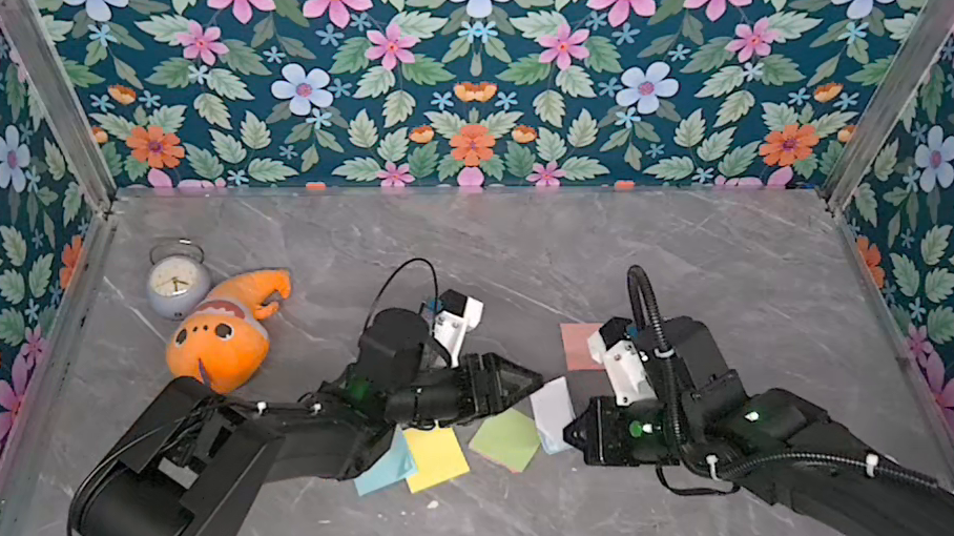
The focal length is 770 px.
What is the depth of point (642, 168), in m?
1.234
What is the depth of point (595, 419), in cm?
74.1
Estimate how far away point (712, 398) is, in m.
0.652
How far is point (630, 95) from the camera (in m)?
1.129
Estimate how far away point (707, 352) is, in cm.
65.7
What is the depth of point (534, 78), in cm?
111.0
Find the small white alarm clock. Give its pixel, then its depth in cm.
(180, 282), 106.4 cm
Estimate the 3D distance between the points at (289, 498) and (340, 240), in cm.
40.4
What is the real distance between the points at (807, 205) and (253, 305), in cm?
86.7
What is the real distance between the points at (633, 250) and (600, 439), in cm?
48.4
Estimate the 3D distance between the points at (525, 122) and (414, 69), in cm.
19.3
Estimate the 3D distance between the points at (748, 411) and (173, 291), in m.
0.754
